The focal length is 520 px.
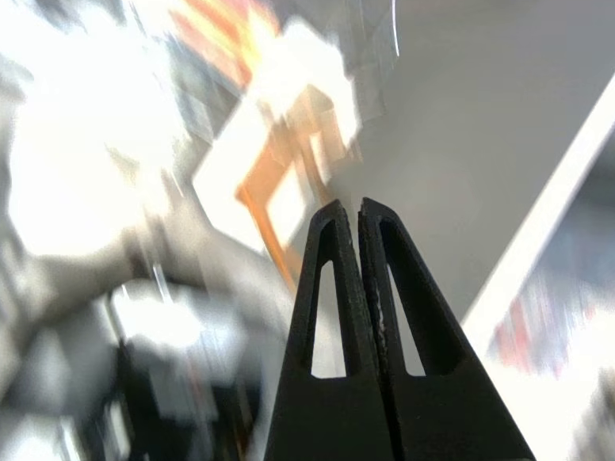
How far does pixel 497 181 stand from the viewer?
1.207 feet

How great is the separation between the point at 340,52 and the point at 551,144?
0.210m

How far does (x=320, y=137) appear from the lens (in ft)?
1.513

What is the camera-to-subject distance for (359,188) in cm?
48.7

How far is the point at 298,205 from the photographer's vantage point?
47.0 cm

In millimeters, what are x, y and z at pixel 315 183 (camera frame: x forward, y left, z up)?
(468, -7, 43)

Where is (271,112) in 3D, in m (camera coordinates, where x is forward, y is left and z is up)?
(0.445, 0.031, 0.102)

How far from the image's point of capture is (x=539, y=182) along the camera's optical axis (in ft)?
1.110

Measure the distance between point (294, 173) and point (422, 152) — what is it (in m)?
0.115

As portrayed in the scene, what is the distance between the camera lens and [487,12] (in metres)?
0.485

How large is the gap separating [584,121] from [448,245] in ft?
0.406

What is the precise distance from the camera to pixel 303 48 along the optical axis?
0.460 metres

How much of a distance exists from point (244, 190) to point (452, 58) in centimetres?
23.4

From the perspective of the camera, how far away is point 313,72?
46.7 cm

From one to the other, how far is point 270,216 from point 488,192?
19.1 centimetres

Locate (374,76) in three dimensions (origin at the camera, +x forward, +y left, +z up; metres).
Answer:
(0.487, -0.064, 0.146)

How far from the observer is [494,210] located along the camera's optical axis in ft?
1.173
